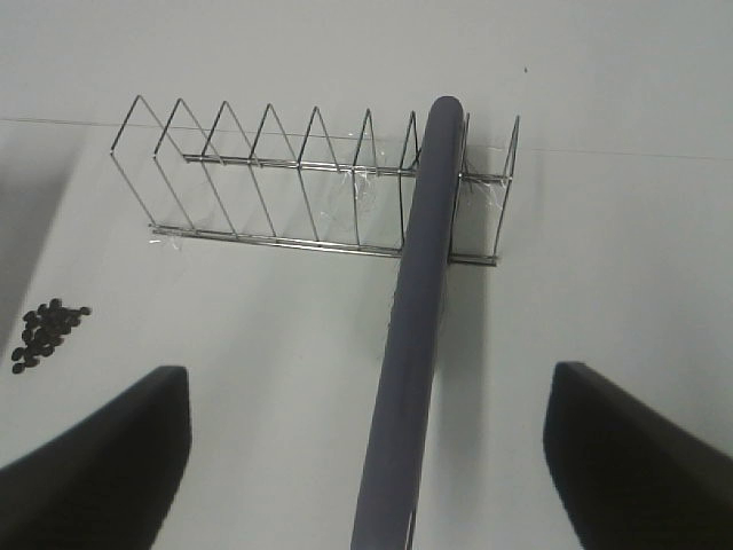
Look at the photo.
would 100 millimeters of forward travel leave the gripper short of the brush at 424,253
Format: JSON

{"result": true}

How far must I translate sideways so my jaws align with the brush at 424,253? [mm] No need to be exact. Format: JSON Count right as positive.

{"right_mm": 41}

